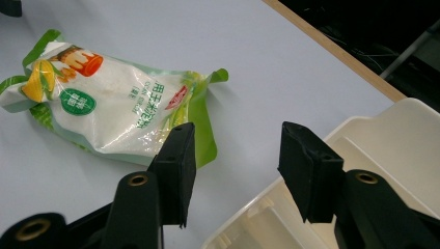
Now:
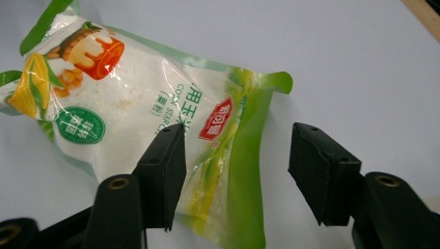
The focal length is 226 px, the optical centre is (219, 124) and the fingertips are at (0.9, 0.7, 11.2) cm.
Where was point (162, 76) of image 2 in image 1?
[133, 77]
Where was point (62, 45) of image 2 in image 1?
[59, 55]
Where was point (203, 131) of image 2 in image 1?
[168, 106]
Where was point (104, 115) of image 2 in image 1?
[94, 96]
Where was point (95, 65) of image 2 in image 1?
[84, 68]
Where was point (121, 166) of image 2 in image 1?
[110, 131]
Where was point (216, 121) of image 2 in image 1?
[176, 100]
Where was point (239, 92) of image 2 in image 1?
[190, 82]
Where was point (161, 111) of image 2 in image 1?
[135, 98]
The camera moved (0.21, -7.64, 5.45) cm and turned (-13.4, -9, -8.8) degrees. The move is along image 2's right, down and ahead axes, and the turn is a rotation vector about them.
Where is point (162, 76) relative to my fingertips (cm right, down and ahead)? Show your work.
In image 1: (133, 77)
Lens distortion: small
With the camera's turn undone = (133, 77) rotated by (13.4, 9, 8.8) degrees = (179, 11)
Disparity in y = 11 - 76 = -65 px
Pixels from centre = 11 - 124 = -113 px
Depth = (focal length * move down - pixels from centre * move ahead) / disparity = (226 * (-7.64) - (-113) * 5.45) / (-65) = (-1726.64 - (-615.85)) / (-65) = -1110.79 / (-65) = 17.1 cm
Right of the camera = (x - centre x) * depth / focal length = (162 - 219) * 17.1 / 226 = -4.3 cm
Down from the camera = (y - centre y) * depth / focal length = (76 - 124) * 17.1 / 226 = -3.6 cm
From the fingertips = (right, down, depth) - fingertips = (-4.3, -3.6, 17.1) - (0.9, 0.7, 11.2) = (-5.2, -4.3, 5.9) cm
Between the fingers? no
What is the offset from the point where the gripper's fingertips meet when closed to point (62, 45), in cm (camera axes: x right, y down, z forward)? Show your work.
In image 1: (59, 55)
Lens distortion: small
With the camera's turn undone = (59, 55) rotated by (13.4, 9, 8.8) degrees = (109, -21)
Disparity in y = -21 - 45 = -66 px
Pixels from centre = -21 - 124 = -145 px
Depth = (focal length * move down - pixels from centre * move ahead) / disparity = (226 * (-7.64) - (-145) * 5.45) / (-66) = (-1726.64 - (-790.25)) / (-66) = -936.39 / (-66) = 14.2 cm
Right of the camera = (x - centre x) * depth / focal length = (62 - 219) * 14.2 / 226 = -9.9 cm
Down from the camera = (y - centre y) * depth / focal length = (45 - 124) * 14.2 / 226 = -5.0 cm
From the fingertips = (right, down, depth) - fingertips = (-9.9, -5.0, 14.2) - (0.9, 0.7, 11.2) = (-10.8, -5.7, 3.0) cm
Between the fingers? no
